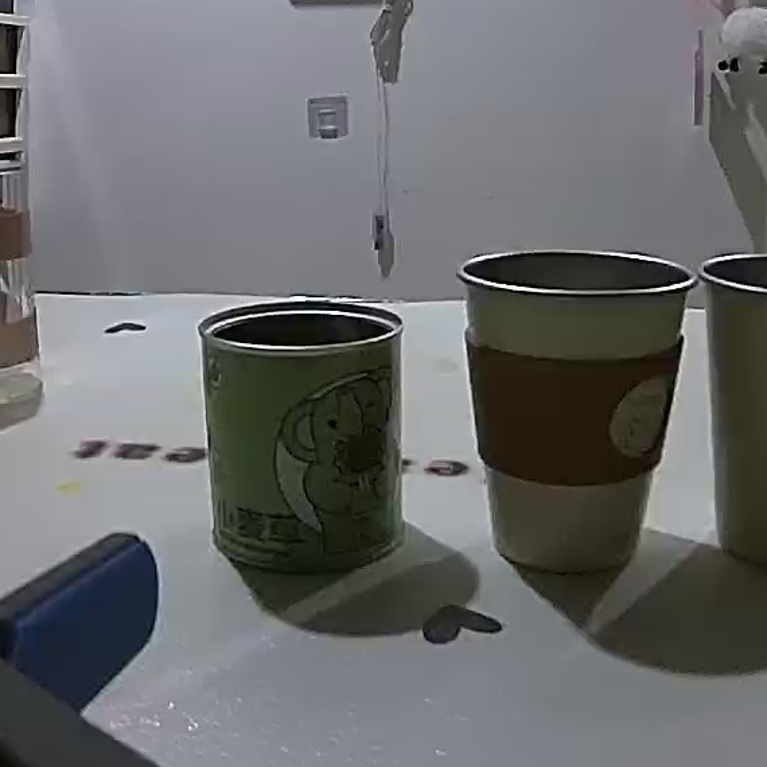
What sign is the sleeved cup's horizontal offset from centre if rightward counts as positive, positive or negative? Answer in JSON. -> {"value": "positive"}
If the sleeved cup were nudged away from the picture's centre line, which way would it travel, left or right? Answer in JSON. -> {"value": "right"}
